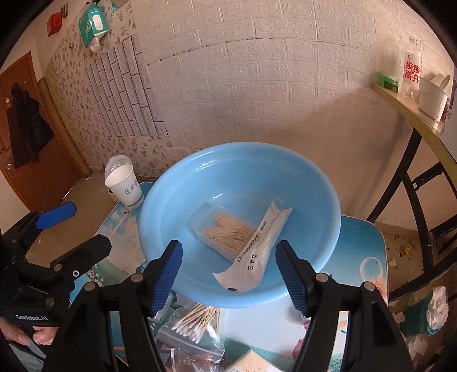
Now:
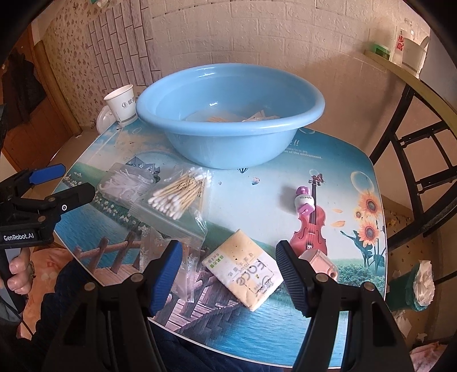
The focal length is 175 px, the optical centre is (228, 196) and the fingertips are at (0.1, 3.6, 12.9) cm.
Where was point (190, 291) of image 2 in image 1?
out of view
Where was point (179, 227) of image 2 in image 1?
[200, 349]
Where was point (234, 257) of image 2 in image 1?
[246, 370]
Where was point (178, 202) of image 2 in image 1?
[198, 330]
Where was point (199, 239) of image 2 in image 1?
[218, 355]
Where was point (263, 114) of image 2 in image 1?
[274, 208]
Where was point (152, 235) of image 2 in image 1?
[180, 356]
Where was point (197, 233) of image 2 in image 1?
[216, 352]
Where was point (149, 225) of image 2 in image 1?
[175, 346]
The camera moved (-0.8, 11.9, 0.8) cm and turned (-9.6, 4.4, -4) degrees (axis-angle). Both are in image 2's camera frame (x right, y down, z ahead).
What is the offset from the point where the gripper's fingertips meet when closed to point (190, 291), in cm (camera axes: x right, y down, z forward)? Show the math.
Match in image 1: out of view, so can't triangulate
Depth ≈ 14.3 cm
Right of the camera ≈ -3.5 cm
Down from the camera ≈ 8.8 cm
Offset = (right, down, depth) − fingertips = (-3.5, 8.8, 14.3) − (0.1, 3.6, 12.9) = (-3.6, 5.2, 1.4) cm
Would the fingertips close on that exact spot? no
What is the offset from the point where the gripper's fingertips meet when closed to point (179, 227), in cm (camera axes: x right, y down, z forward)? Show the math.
Match in image 1: (200, 349)
Lens distortion: too large to triangulate
Depth ≈ 16.1 cm
Right of the camera ≈ -4.8 cm
Down from the camera ≈ 3.0 cm
Offset = (right, down, depth) − fingertips = (-4.8, 3.0, 16.1) − (0.1, 3.6, 12.9) = (-4.9, -0.6, 3.2) cm
Would the fingertips close on that exact spot? no
